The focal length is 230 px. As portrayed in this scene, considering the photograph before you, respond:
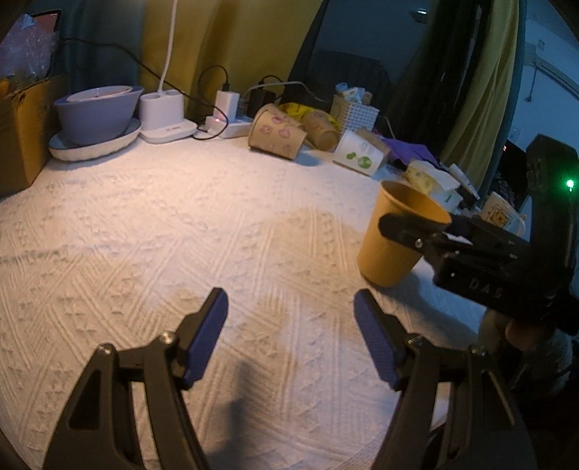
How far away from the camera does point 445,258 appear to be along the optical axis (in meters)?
0.101

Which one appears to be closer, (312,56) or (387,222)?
(387,222)

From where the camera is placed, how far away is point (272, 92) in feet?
1.416

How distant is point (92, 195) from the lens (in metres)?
0.186

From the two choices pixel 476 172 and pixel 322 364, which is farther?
pixel 476 172

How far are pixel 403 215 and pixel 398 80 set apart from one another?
0.990m

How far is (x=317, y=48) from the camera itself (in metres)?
0.475

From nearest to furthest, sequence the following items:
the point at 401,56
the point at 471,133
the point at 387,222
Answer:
the point at 387,222
the point at 401,56
the point at 471,133

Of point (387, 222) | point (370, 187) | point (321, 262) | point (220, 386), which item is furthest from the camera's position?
point (370, 187)

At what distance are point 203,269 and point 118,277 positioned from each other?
0.070m

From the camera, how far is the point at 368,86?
695mm

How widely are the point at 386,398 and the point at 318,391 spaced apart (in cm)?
5.2

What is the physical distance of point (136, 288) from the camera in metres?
0.137

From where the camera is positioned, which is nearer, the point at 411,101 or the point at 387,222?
the point at 387,222

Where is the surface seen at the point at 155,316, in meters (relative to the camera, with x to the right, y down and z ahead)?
(-0.088, 0.054, 0.127)

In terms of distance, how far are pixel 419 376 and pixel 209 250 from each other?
174 mm

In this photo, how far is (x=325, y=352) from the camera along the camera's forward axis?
14.4 centimetres

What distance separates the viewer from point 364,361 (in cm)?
14.3

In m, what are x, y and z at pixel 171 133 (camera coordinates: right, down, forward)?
(-0.203, -0.175, 0.334)

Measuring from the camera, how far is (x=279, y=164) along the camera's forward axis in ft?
1.168

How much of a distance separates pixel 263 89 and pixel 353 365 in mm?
500

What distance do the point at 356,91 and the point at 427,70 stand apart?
2.534 ft

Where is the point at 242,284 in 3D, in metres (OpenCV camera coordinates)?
(-0.035, 0.037, 0.170)
